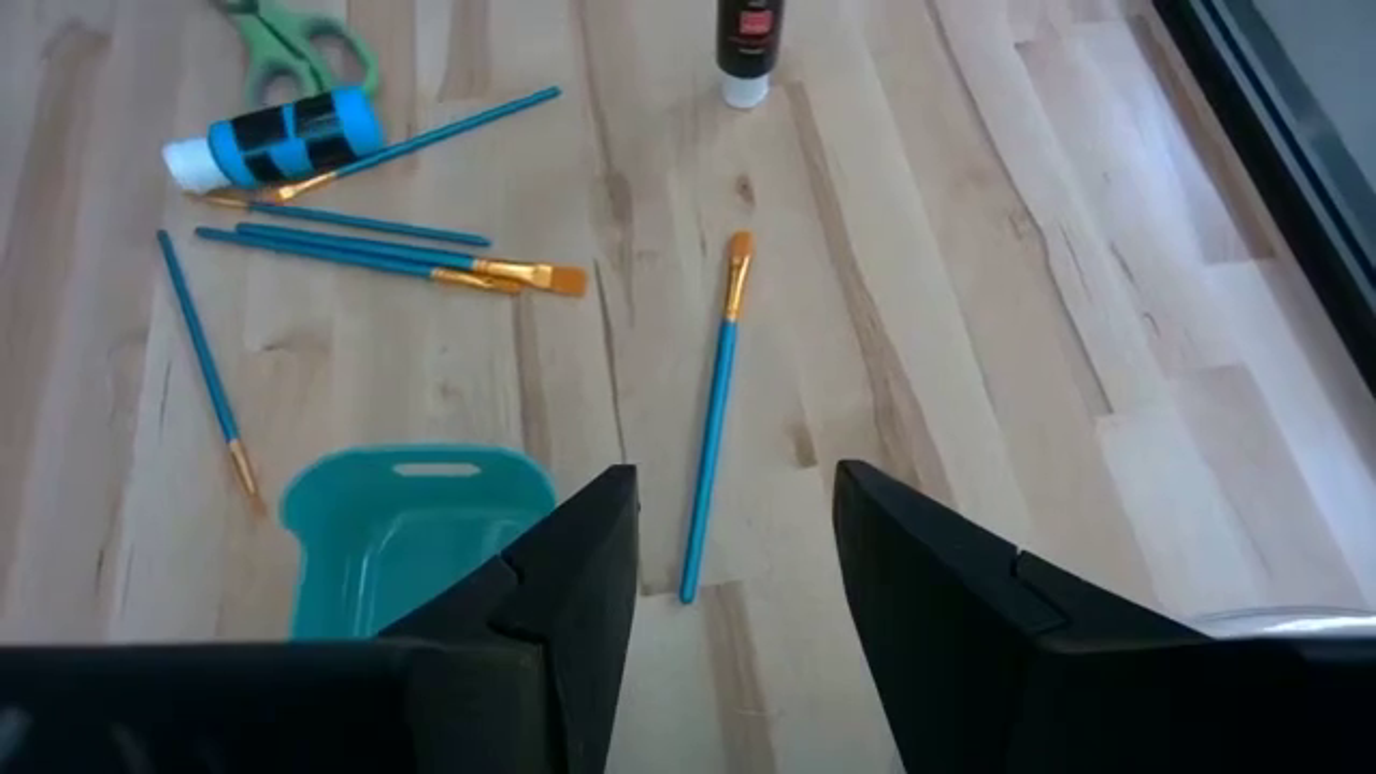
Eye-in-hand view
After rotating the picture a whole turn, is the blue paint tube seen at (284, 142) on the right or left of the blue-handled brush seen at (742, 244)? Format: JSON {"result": "left"}
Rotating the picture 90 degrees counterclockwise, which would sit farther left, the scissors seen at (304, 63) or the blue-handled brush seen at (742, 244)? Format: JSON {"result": "the scissors"}
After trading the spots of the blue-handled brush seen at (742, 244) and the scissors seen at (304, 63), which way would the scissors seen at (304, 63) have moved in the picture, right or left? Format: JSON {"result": "right"}
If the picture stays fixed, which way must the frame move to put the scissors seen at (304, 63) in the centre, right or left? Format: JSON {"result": "left"}
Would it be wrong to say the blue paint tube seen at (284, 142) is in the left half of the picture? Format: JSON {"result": "no"}
